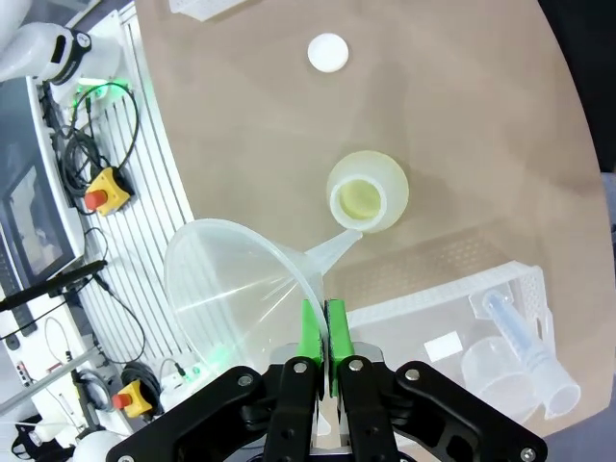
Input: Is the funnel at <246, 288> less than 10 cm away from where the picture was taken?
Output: No.
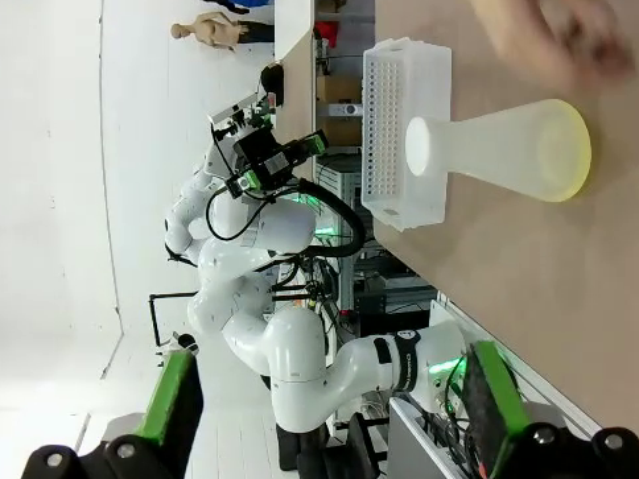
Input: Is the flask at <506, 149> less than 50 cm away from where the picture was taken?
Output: Yes.
